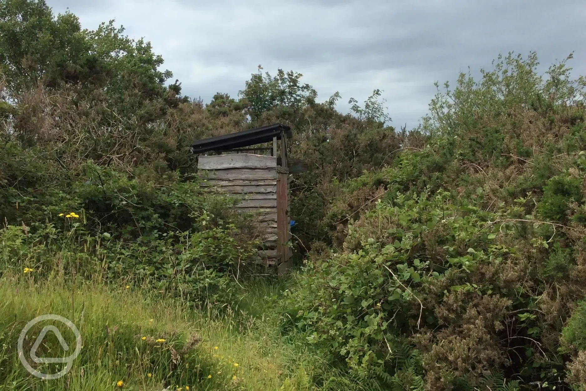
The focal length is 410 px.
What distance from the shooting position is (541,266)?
11.3ft

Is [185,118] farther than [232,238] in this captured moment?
Yes

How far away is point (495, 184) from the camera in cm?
546

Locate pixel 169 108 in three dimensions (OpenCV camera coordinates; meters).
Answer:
(-3.49, -2.45, 11.45)

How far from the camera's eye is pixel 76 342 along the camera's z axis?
2693 mm

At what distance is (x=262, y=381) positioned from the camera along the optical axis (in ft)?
10.6

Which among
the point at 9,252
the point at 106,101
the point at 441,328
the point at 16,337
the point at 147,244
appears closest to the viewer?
the point at 16,337

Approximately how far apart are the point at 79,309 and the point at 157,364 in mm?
707

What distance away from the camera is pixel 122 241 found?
5641 mm

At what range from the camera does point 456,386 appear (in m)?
3.04

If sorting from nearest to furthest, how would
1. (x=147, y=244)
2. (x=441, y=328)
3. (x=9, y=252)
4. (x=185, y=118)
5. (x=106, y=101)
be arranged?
(x=441, y=328), (x=9, y=252), (x=147, y=244), (x=106, y=101), (x=185, y=118)

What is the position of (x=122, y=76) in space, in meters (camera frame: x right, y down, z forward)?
(-5.15, -3.58, 12.27)

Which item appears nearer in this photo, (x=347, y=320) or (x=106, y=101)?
(x=347, y=320)

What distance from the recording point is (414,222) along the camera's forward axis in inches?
167

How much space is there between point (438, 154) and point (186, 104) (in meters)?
9.54

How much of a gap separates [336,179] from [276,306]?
18.5 feet

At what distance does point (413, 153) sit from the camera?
8.94m

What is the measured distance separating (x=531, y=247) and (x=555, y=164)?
1669 millimetres

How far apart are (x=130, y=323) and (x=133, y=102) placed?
8057 mm

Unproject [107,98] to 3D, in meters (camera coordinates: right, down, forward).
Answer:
(-4.55, -2.36, 9.94)

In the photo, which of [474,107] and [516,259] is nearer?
[516,259]

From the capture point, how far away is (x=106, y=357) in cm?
270

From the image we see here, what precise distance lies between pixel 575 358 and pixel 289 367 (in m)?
2.28
